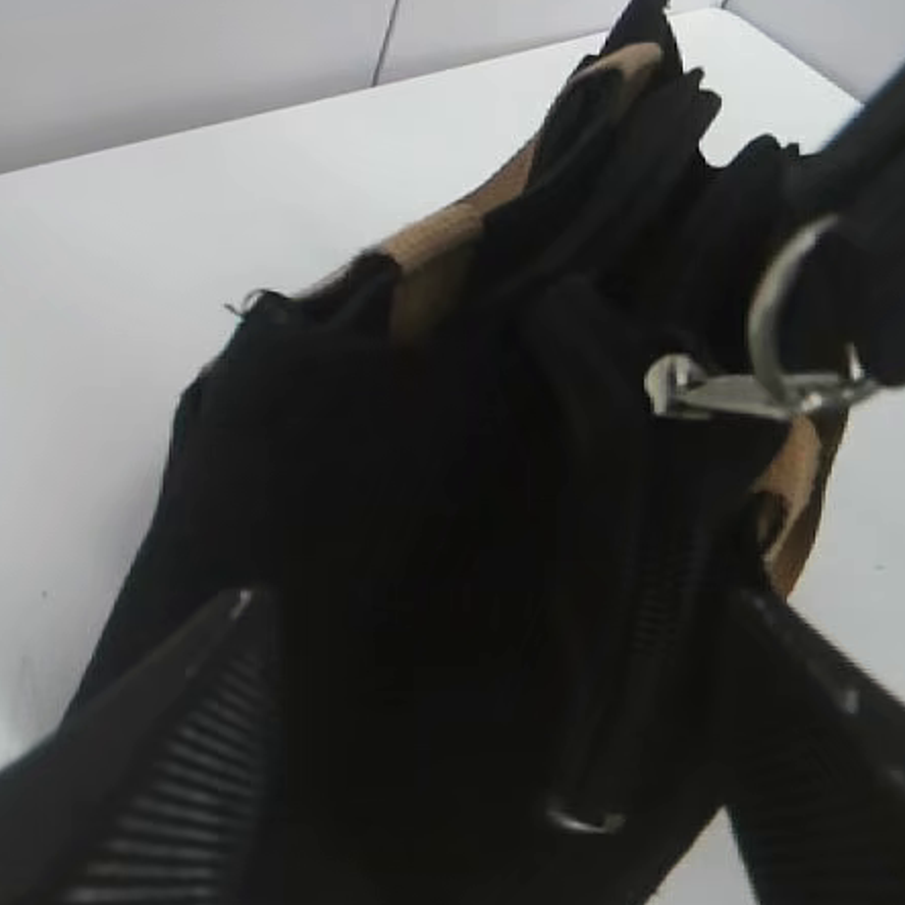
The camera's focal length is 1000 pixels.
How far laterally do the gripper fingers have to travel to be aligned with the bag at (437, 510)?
0.4 inches left or so.
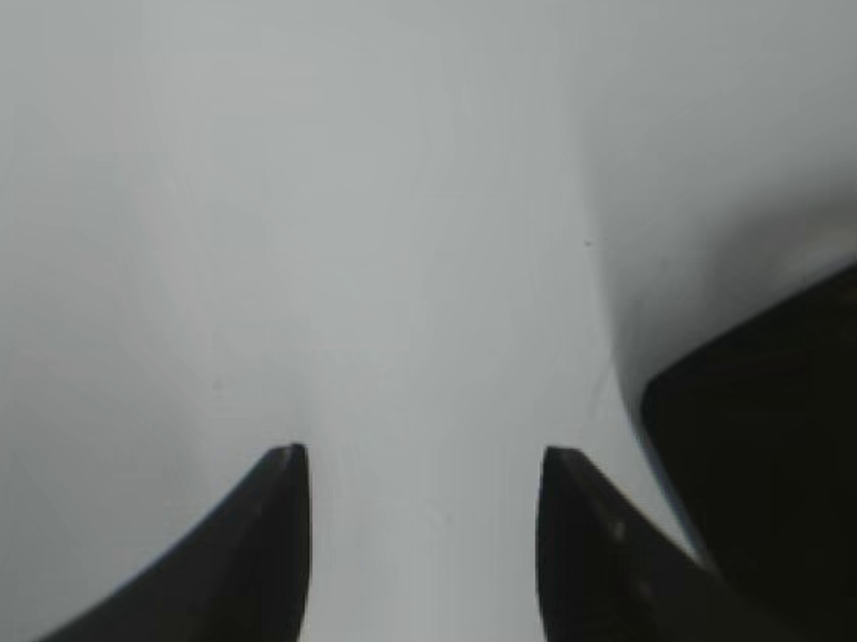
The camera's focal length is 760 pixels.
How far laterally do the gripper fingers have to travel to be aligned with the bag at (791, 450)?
4.6 inches right or so.
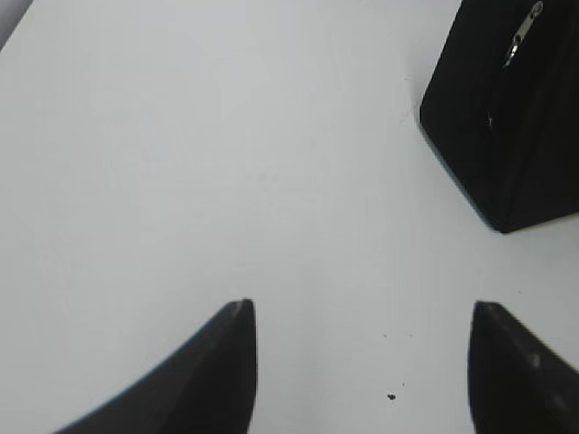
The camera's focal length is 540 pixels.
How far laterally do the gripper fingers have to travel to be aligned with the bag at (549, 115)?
5.0 inches right or so.
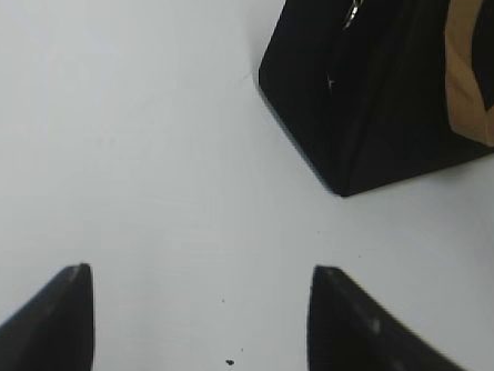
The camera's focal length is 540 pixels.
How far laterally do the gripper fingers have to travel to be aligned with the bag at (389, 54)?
4.9 inches right or so.
